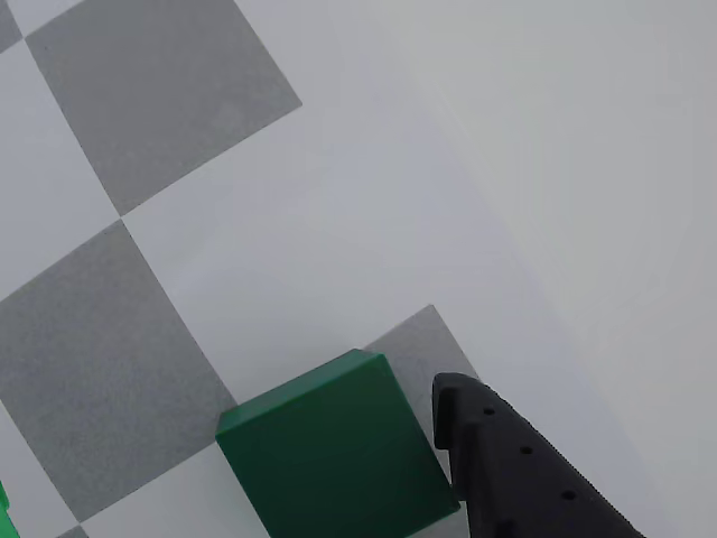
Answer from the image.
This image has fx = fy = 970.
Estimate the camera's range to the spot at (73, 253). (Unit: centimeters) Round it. Roughly 20 cm
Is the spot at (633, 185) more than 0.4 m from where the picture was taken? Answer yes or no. No
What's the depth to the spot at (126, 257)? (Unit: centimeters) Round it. Roughly 20 cm
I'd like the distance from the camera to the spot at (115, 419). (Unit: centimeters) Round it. Roughly 20 cm
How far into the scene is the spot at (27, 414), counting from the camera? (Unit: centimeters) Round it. Roughly 20 cm
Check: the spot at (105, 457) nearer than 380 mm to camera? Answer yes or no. Yes
